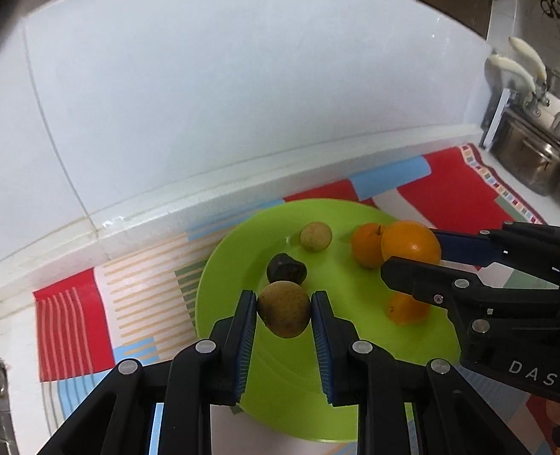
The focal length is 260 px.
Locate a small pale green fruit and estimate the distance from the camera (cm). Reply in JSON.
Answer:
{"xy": [316, 236], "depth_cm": 22.7}

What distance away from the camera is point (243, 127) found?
21.6cm

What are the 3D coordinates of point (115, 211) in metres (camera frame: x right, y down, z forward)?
(-0.149, -0.015, 0.203)

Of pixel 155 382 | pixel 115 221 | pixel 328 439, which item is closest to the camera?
pixel 155 382

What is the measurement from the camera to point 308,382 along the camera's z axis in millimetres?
155

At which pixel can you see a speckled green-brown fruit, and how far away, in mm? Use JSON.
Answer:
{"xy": [285, 307], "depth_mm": 110}

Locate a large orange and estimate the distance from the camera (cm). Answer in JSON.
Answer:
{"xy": [410, 241], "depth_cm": 12.5}

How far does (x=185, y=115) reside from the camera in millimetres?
183

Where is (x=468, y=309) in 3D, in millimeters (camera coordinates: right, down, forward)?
(73, 32, 78)

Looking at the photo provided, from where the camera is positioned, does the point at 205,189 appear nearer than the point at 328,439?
No

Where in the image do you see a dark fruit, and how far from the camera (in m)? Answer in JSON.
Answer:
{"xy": [286, 268], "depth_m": 0.198}

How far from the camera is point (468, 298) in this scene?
0.079 m

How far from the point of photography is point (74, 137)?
14.2 cm

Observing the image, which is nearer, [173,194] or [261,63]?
[261,63]

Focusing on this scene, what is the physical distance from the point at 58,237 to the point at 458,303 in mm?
295

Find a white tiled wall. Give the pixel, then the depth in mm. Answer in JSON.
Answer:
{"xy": [243, 92], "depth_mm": 193}

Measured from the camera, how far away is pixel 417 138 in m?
0.333

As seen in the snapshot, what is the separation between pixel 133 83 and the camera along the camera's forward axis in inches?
5.65

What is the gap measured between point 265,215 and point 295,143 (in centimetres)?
8.1

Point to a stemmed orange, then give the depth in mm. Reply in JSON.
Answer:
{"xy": [366, 244], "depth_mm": 211}

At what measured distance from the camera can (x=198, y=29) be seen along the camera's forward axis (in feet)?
0.455

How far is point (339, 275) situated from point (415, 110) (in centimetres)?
26.4

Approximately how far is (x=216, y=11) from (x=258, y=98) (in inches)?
3.39
